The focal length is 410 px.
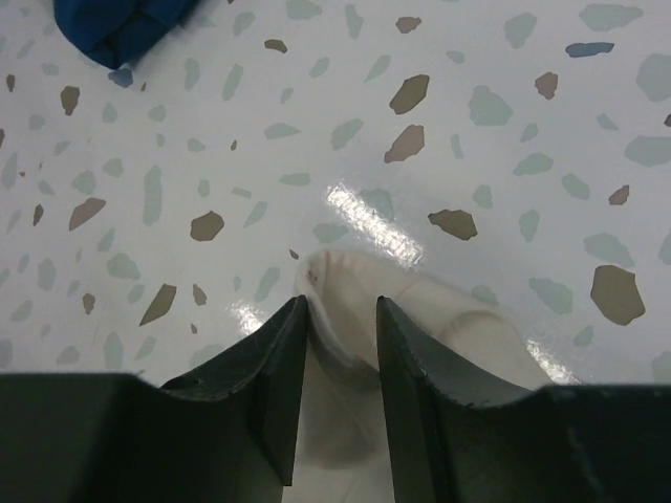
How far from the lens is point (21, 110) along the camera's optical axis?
25.2cm

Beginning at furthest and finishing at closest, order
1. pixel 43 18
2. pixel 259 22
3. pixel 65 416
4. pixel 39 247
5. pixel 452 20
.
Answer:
pixel 43 18 > pixel 39 247 > pixel 259 22 > pixel 452 20 > pixel 65 416

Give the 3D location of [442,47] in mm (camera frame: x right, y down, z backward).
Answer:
(43, -90, -176)

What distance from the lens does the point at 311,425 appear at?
6.28 inches

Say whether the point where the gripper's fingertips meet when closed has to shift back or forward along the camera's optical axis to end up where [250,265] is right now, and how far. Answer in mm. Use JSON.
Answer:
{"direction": "forward", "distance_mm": 39}

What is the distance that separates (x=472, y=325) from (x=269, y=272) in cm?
8.9

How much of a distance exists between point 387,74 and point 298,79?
0.04 meters

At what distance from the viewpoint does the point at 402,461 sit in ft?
0.27

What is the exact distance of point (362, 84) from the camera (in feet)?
0.61

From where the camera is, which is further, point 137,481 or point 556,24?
point 556,24

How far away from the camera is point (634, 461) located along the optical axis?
0.03 metres

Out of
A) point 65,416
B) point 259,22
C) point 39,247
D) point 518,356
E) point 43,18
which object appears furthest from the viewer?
point 43,18

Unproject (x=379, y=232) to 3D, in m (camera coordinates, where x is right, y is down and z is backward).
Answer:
(0.015, -0.011, -0.173)

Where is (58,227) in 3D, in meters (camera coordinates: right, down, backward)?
(-0.160, -0.017, -0.228)

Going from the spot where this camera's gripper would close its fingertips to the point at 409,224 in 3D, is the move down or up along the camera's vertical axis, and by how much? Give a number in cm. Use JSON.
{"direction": "up", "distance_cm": 3.2}

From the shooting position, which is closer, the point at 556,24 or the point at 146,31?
the point at 556,24

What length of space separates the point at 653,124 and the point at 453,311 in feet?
0.33

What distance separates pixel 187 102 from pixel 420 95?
0.398 feet

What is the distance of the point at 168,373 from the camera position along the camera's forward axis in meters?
0.19

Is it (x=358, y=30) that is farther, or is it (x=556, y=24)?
(x=358, y=30)

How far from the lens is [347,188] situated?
180 mm

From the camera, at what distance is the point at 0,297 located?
0.23 m

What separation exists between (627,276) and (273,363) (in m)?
0.13

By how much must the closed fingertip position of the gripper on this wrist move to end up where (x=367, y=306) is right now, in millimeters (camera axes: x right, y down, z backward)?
(11, 1, -12)

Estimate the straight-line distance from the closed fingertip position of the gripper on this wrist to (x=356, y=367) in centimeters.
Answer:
2.6

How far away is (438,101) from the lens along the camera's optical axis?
6.82 inches
